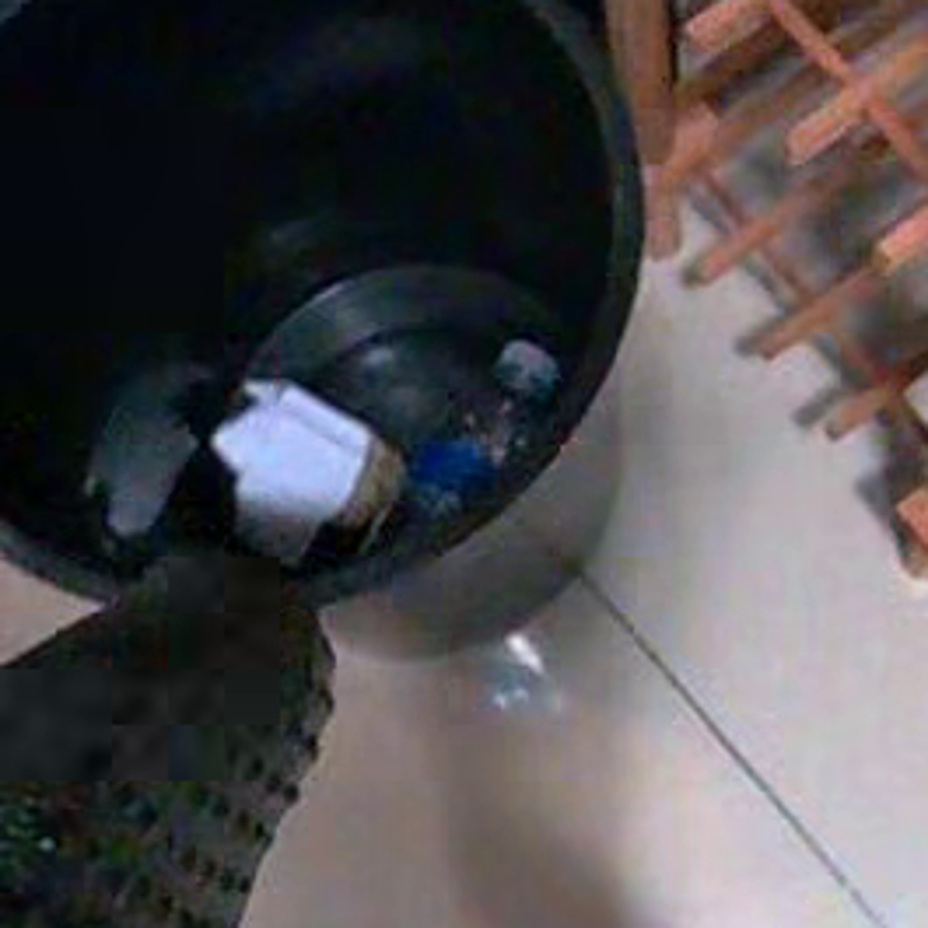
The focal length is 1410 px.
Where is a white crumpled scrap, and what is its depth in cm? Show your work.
Pixel: (292, 456)
Endpoints: (218, 425), (370, 526)
Span in pixels = sqrt((370 - 218)^2 + (526 - 425)^2) = 182 px
Physical span ≈ 8.7 cm
Depth = focal length * physical span / span in pixels = 1410 * 8.7 / 182 = 67.4 cm
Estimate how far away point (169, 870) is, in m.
0.076
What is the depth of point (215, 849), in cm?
8.3
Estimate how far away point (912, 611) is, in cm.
66.2
